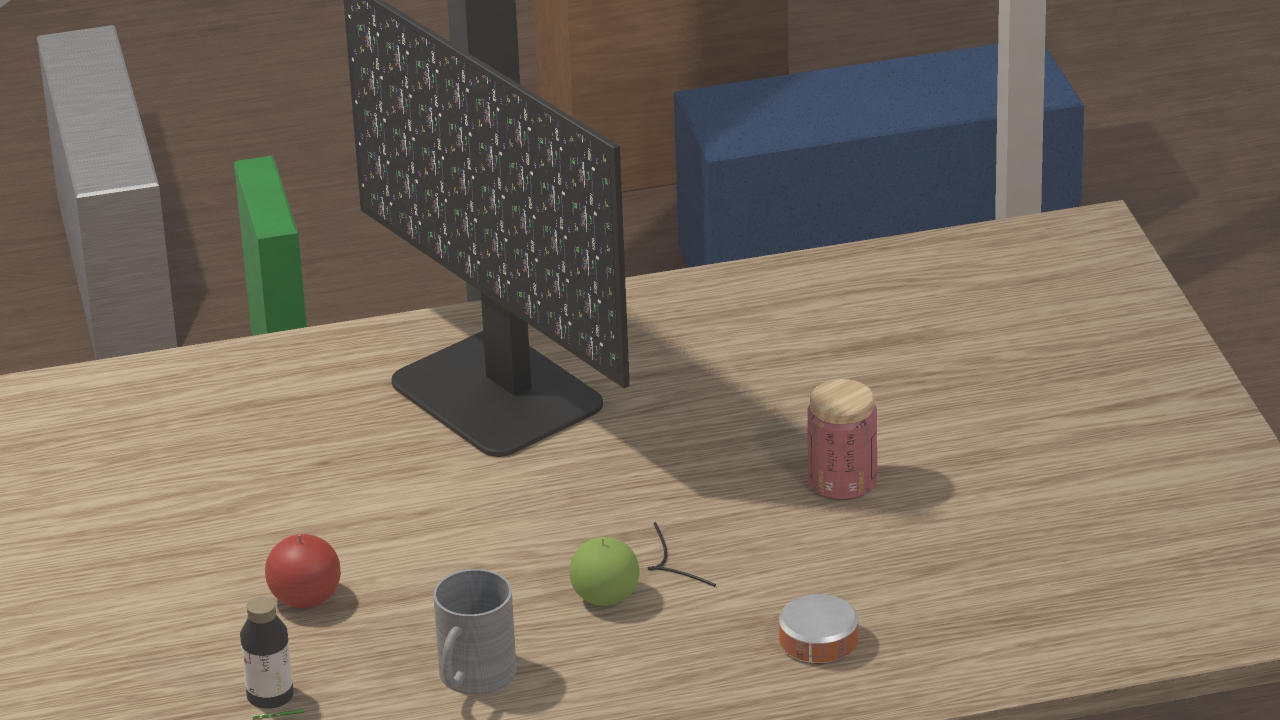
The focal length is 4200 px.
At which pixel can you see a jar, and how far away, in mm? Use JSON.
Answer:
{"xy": [842, 439], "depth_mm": 4663}

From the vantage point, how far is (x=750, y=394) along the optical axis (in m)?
4.898

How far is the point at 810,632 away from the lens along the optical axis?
14.629 ft

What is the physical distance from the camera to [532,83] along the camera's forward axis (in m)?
7.088

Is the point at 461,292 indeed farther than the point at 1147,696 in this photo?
Yes

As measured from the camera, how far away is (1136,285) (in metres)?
5.065

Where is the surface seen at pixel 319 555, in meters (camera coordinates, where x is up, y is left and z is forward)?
(-0.212, 0.347, 4.545)

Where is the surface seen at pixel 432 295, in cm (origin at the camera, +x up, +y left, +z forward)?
(10.1, 32.4, 654.9)

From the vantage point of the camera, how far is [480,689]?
174.88 inches

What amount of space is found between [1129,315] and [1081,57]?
2.145m

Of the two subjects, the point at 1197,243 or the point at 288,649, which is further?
the point at 1197,243

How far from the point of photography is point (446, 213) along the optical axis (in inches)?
190.50

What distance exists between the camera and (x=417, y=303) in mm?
6531

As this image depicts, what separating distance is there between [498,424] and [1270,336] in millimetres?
1899

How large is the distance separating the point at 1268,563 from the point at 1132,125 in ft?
7.868

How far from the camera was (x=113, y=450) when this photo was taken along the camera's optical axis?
484.6cm

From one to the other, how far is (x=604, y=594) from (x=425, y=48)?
0.669 metres

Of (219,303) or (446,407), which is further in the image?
(219,303)
